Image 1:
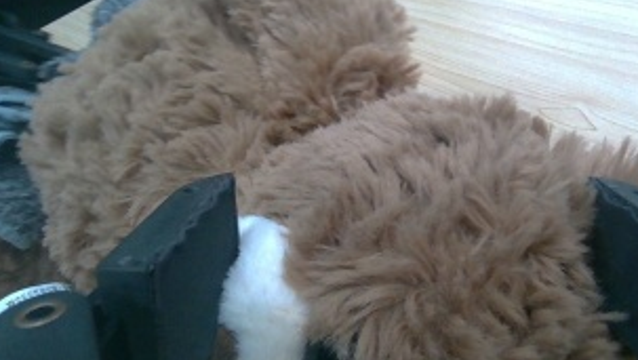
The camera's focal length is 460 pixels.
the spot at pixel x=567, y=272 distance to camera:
3.2 in
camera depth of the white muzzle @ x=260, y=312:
3.4 in
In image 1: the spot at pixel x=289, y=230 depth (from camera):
3.7 in
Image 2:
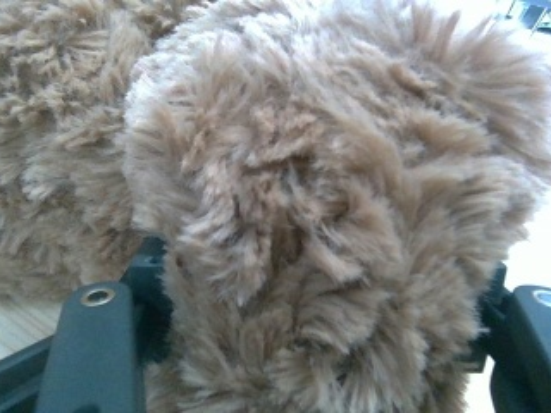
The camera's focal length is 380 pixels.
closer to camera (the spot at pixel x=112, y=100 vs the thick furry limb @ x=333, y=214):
The thick furry limb @ x=333, y=214
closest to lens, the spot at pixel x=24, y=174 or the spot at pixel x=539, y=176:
The spot at pixel x=539, y=176
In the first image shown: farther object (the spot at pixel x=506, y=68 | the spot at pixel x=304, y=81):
The spot at pixel x=506, y=68
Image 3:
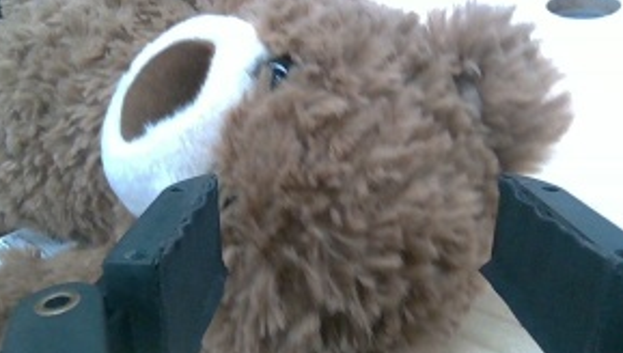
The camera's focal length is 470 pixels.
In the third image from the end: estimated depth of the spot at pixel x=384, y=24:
6.5 in
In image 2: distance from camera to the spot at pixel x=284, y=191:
2.9 in
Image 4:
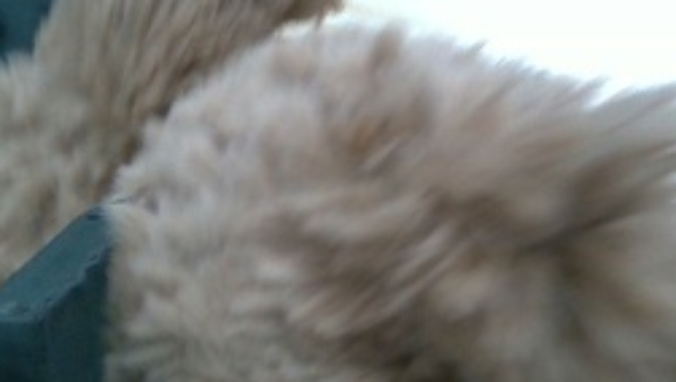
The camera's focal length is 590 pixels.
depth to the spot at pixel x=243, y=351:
2.9 in
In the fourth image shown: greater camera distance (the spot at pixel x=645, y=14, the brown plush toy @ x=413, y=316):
The spot at pixel x=645, y=14
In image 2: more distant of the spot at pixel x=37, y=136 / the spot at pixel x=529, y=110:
The spot at pixel x=37, y=136
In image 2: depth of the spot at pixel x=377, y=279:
2.8 in
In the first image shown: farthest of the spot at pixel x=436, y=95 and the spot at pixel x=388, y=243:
The spot at pixel x=436, y=95
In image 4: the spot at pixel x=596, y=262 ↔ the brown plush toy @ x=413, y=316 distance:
0.9 in
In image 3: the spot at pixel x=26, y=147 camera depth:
7.9 in
